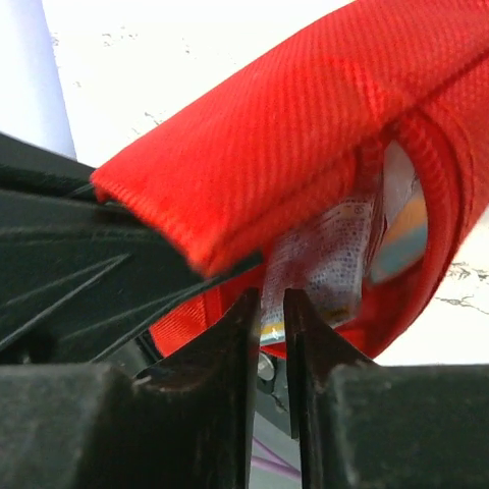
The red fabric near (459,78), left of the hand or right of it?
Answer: right
